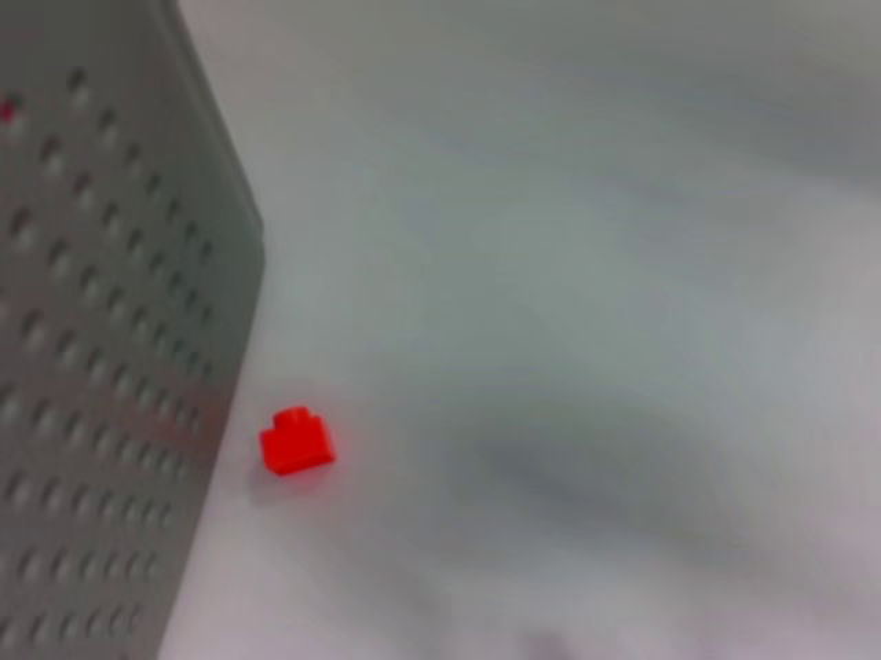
Judging by the image, how wide do you think the red block located at x=296, y=439 is? Report lengths in mm.
Answer:
17
Depth of the red block located at x=296, y=439 from the viewer? Report lengths in mm.
Answer:
205
